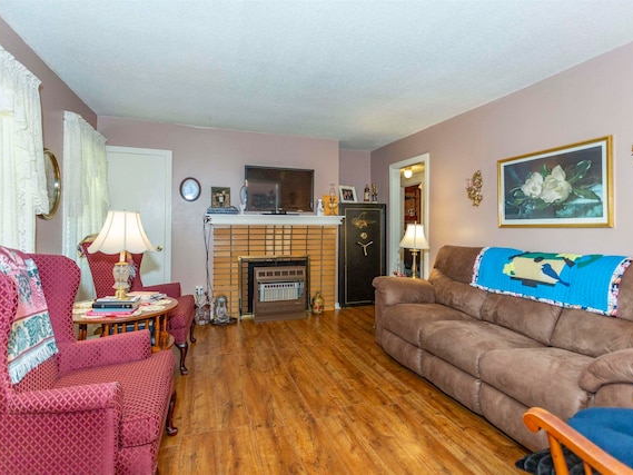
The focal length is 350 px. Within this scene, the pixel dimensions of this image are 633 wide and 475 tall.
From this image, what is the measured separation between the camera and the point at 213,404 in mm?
2379

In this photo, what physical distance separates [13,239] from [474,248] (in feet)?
11.7

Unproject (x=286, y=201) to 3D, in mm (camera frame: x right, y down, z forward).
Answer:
(-403, -485, 4743)

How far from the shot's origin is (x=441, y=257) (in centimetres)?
367

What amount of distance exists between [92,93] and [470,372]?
4.08 meters

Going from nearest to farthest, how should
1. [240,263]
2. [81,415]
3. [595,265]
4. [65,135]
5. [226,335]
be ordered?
[81,415], [595,265], [65,135], [226,335], [240,263]

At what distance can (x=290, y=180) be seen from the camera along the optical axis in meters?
4.77

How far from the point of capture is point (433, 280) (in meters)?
3.56

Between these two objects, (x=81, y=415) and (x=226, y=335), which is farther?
(x=226, y=335)

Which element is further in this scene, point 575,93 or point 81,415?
point 575,93

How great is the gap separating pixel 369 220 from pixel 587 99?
321 cm

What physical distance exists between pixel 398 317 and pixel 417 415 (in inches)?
36.9

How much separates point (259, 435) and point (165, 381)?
27.0 inches

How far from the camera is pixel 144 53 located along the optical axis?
2600 mm

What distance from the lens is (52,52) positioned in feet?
8.67

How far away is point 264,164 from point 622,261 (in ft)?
12.9

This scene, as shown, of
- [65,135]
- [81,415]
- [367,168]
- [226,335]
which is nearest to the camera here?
[81,415]

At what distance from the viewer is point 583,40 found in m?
2.24

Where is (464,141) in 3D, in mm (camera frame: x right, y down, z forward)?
(1606, -1037, 3708)

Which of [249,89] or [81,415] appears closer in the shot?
[81,415]

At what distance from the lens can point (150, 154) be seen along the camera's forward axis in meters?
4.35

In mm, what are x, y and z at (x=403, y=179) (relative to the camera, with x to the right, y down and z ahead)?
(1420, -943, 5614)

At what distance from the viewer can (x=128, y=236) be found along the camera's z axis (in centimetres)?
251
